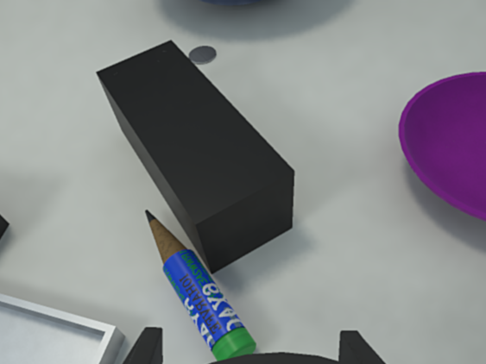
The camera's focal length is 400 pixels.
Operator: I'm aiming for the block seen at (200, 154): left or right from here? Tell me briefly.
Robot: Easy: left.
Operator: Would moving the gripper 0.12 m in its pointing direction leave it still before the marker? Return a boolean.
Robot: false
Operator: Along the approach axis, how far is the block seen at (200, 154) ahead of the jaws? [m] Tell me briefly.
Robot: Approx. 0.070 m.
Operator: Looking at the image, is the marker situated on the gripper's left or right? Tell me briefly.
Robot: Left, I think.
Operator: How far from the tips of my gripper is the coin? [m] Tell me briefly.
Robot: About 0.256 m straight-line.
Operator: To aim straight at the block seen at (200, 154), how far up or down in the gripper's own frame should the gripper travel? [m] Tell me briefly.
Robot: The block seen at (200, 154) is 0.065 m up.
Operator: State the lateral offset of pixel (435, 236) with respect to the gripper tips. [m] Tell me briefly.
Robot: Roughly 0.103 m right for pixel (435, 236).
